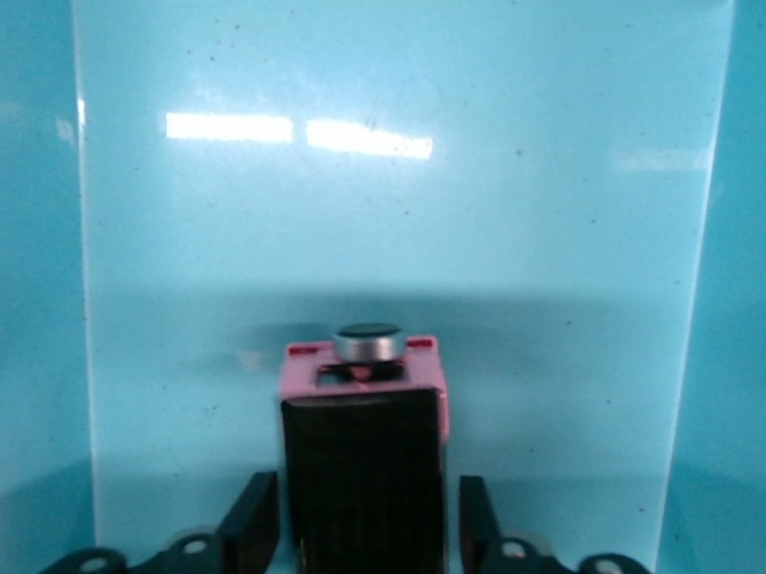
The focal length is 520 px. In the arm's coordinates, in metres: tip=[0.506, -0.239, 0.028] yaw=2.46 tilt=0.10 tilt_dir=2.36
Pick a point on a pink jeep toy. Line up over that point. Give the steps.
Pink jeep toy: at (361, 502)
Spot straight below the gripper: (371, 503)
Offset right in the picture ≈ -0.004 m
Offset up in the picture ≈ 0.016 m
Picture right, in the arm's axes = (cos(yaw), sin(yaw)) = (cos(2.46), sin(2.46)) = (-0.777, 0.630)
Picture up, in the arm's axes = (-sin(yaw), cos(yaw)) = (-0.630, -0.777)
Move = offset right * picture right + offset up * picture up = -0.004 * (-0.777, 0.630) + 0.016 * (-0.630, -0.777) = (-0.007, -0.015) m
Target = tip + move = (0.506, -0.239) + (-0.007, -0.015) = (0.499, -0.254) m
Length of the move = sqrt((-0.007)^2 + (-0.015)^2) = 0.017 m
Already lined up (within 0.02 m)? 0.017 < 0.02, so yes
